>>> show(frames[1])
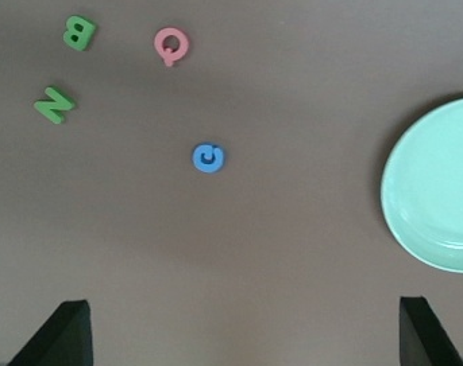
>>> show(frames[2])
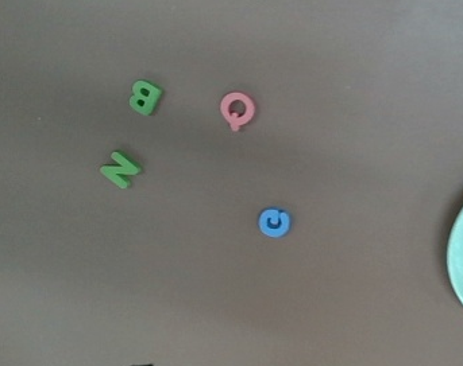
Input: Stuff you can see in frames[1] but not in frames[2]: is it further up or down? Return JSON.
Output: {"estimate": "down"}
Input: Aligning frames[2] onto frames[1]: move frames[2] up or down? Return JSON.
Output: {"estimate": "up"}
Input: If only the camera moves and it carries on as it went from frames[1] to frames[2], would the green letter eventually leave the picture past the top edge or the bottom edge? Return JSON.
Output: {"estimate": "the bottom edge"}
